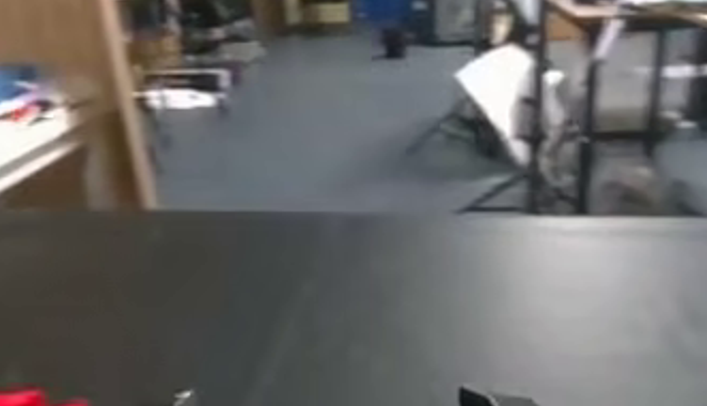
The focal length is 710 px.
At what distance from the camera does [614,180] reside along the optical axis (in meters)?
2.90

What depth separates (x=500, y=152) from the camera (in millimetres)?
3436

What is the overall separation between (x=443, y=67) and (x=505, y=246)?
4906mm

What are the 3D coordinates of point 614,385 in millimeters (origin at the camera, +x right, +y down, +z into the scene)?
(148, 105, 409)

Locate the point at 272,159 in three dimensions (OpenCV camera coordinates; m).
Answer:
(-0.420, -0.221, 3.584)

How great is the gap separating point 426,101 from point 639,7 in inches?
99.02

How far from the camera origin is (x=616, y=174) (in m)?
2.96

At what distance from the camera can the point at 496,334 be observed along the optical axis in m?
0.46

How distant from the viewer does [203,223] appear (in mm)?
661

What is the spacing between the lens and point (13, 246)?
637 mm

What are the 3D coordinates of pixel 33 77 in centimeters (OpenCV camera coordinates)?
(-56.9, -22.2, 121.6)

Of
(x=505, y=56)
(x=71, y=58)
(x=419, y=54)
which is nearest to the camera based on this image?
(x=71, y=58)

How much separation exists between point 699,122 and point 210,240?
11.592 feet

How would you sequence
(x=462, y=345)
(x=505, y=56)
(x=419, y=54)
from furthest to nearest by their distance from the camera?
(x=419, y=54), (x=505, y=56), (x=462, y=345)

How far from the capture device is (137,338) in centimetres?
47.7

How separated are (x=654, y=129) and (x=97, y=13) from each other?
2851 millimetres

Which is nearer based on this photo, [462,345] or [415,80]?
[462,345]

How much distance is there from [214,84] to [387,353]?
486.5 cm

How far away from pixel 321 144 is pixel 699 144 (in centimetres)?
179.4

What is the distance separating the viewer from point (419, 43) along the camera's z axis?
6.38 metres

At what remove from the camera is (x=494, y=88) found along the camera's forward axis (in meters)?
3.26

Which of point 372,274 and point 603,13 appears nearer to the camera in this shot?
point 372,274

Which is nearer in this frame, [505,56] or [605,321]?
[605,321]
